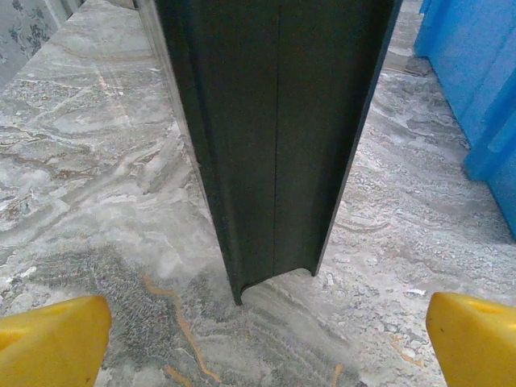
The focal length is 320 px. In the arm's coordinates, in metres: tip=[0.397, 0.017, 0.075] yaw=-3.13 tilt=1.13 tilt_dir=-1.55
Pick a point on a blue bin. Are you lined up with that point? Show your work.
Blue bin: at (466, 38)
Going straight down, the gripper lands at: (267, 357)
Error right in the image ≈ 0.130 m
Error up in the image ≈ 0.177 m
Image right, in the arm's axes = (cos(yaw), sin(yaw)) = (cos(-3.13), sin(-3.13)) = (-1.000, -0.012)
Image up, in the arm's axes = (-sin(yaw), cos(yaw)) = (0.012, -1.000)
Move = error right · image right + error up · image up = 0.130 · (-1.000, -0.012) + 0.177 · (0.012, -1.000) = (-0.128, -0.179) m
Goal = tip + move = (0.397, 0.017) + (-0.128, -0.179) = (0.269, -0.162) m
Length of the move = √((-0.128)² + (-0.179)²) = 0.220 m
Lined up (within 0.02 m)? 0.220 ≥ 0.02, so no
